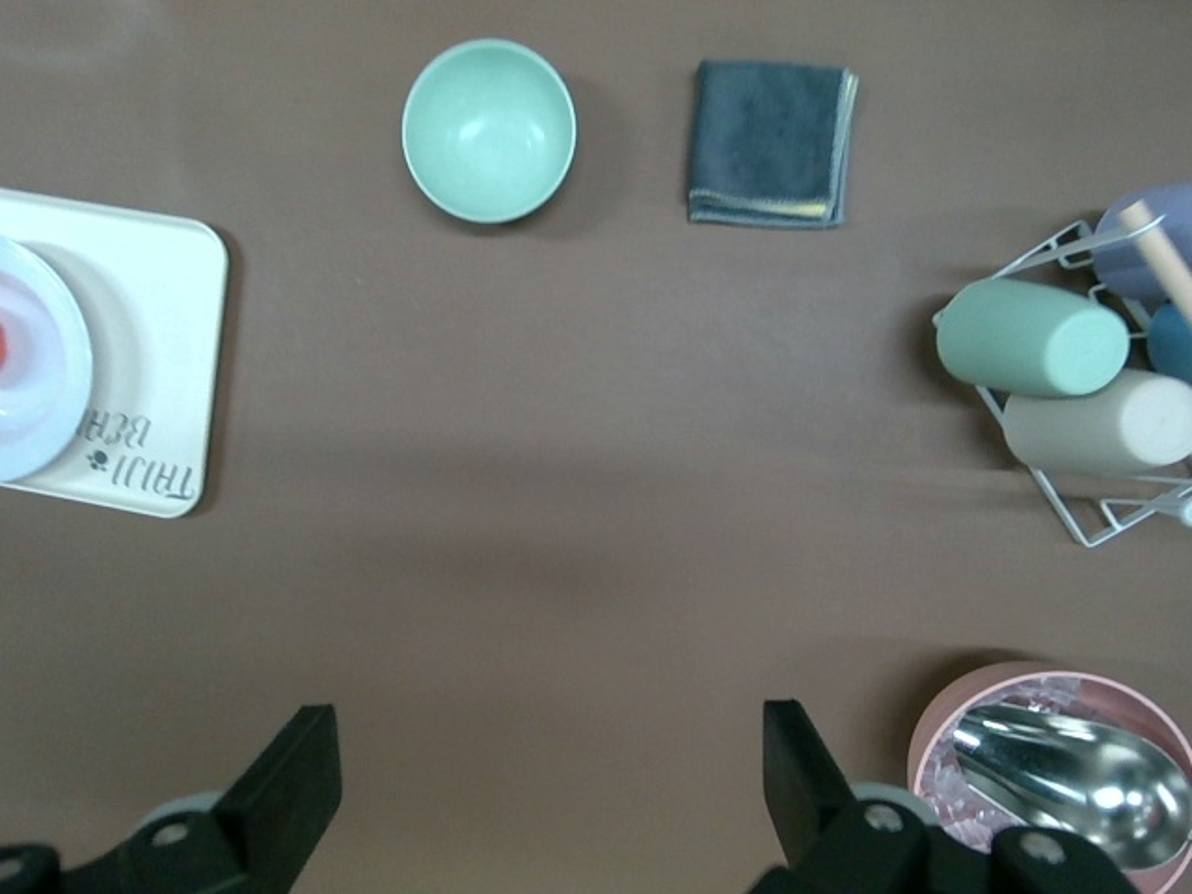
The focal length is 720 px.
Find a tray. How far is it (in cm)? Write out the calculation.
Pixel: (146, 274)
Edge pixels: (85, 501), (116, 208)
Size in pixels = √((116 − 85)² + (501 − 208)²) = 295 px
Physical size ≈ 26.6 cm
Depth = focal length × physical size / size in pixels = 720 × 26.6 / 295 = 64.9 cm
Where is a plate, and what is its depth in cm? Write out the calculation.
Pixel: (47, 373)
Edge pixels: (46, 265), (46, 464)
Size in pixels = 464 − 265 = 199 px
Physical size ≈ 18.0 cm
Depth = focal length × physical size / size in pixels = 720 × 18.0 / 199 = 65.1 cm
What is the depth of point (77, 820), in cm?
69.3
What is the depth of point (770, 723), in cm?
14.3
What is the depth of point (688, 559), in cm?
61.4
